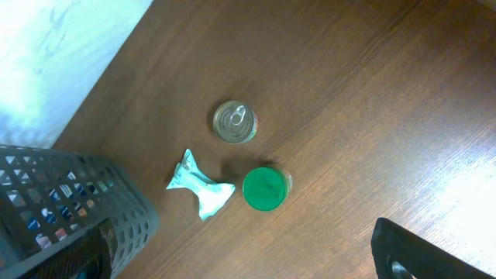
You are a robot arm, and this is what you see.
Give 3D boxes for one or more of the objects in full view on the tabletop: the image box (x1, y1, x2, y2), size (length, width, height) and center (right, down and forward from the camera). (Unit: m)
light blue candy wrapper: [167, 150, 235, 221], [0.116, 0.078, 0.047], [-0.090, 0.085, 0.470] m

